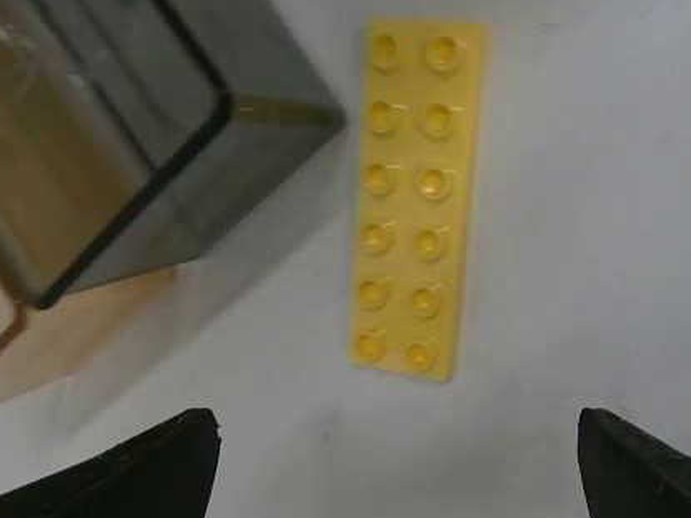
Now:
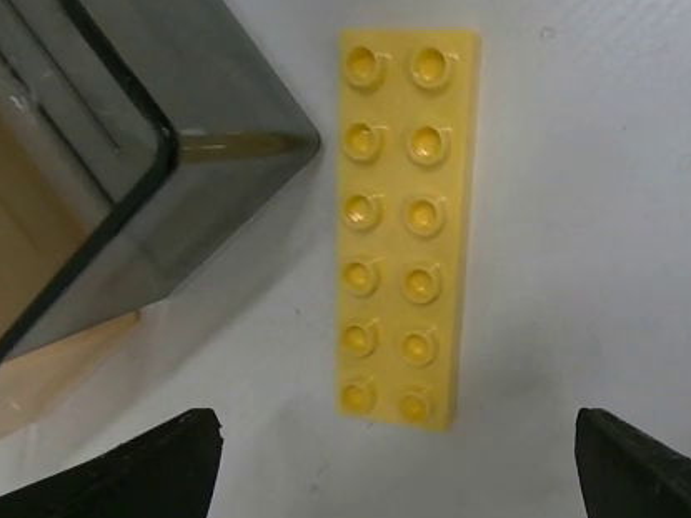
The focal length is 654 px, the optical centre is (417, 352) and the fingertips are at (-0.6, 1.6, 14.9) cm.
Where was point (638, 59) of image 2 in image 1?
[623, 51]
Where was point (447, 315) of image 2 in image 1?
[451, 272]
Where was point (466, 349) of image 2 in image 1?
[468, 304]
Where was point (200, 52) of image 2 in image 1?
[247, 32]
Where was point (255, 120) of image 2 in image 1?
[294, 91]
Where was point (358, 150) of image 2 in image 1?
[379, 125]
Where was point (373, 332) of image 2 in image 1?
[386, 287]
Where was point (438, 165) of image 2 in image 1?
[448, 139]
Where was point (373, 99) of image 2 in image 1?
[393, 79]
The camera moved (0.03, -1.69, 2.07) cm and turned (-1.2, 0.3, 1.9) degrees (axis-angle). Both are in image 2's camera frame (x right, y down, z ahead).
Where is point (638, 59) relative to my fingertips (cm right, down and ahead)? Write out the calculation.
Same point in image 1: (623, 51)
Lens distortion: small
With the camera's turn undone = (623, 51) rotated by (1.2, -0.3, -1.9) degrees = (611, 28)
Shift in y = 28 - 59 = -31 px
Pixels from centre = 28 - 352 = -324 px
Depth = (focal length · move down - pixels from centre · move ahead) / shift = (654 · (-1.69) - (-324) · 2.07) / (-31) = (-1105.26 - (-670.68)) / (-31) = -434.58 / (-31) = 14.0 cm
Right of the camera = (x - centre x) · depth / focal length = (638 - 417) · 14.0 / 654 = 4.7 cm
Down from the camera = (y - centre y) · depth / focal length = (59 - 352) · 14.0 / 654 = -6.3 cm
Offset = (right, down, depth) - fingertips = (4.7, -6.3, 14.0) - (-0.6, 1.6, 14.9) = (5.3, -7.9, -0.9) cm
Between the fingers? no
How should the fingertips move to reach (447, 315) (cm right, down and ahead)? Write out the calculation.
Same point in image 1: (451, 272)
Lens distortion: small
With the camera's turn undone = (451, 272) rotated by (1.2, -0.3, -1.9) degrees = (445, 257)
Shift in y = 257 - 315 = -58 px
Pixels from centre = 257 - 352 = -95 px
Depth = (focal length · move down - pixels from centre · move ahead) / shift = (654 · (-1.69) - (-95) · 2.07) / (-58) = (-1105.26 - (-196.65)) / (-58) = -908.61 / (-58) = 15.7 cm
Right of the camera = (x - centre x) · depth / focal length = (447 - 417) · 15.7 / 654 = 0.7 cm
Down from the camera = (y - centre y) · depth / focal length = (315 - 352) · 15.7 / 654 = -0.9 cm
Offset = (right, down, depth) - fingertips = (0.7, -0.9, 15.7) - (-0.6, 1.6, 14.9) = (1.3, -2.5, 0.8) cm
Between the fingers? no
